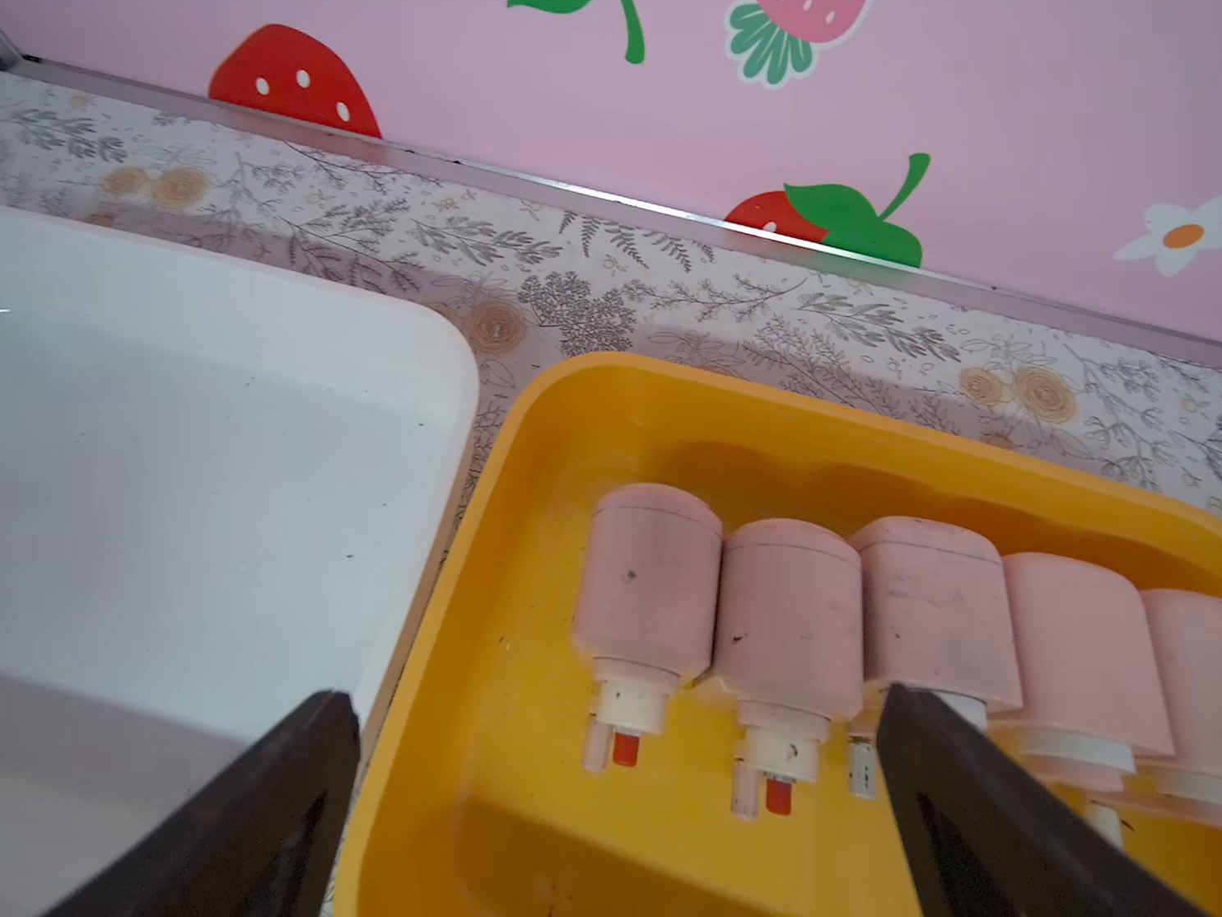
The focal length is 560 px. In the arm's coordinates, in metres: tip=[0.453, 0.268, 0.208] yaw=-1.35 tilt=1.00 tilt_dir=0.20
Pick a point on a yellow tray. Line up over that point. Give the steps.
Yellow tray: at (485, 829)
Spot straight below the gripper: (605, 753)
Offset right in the picture ≈ -0.052 m
Offset up in the picture ≈ -0.026 m
Picture right, in the arm's axes = (cos(yaw), sin(yaw)) = (cos(-1.35), sin(-1.35)) = (0.219, -0.976)
Picture up, in the arm's axes = (-sin(yaw), cos(yaw)) = (0.976, 0.219)
Move = offset right × picture right + offset up × picture up = -0.052 × (0.219, -0.976) + (-0.026) × (0.976, 0.219) = (-0.037, 0.045) m
New position = tip + move = (0.453, 0.268) + (-0.037, 0.045) = (0.416, 0.313) m
Distance to move = √((-0.037)² + 0.045²) = 0.058 m
Lined up before the move (within 0.02 m)? 0.058 ≥ 0.02, so no
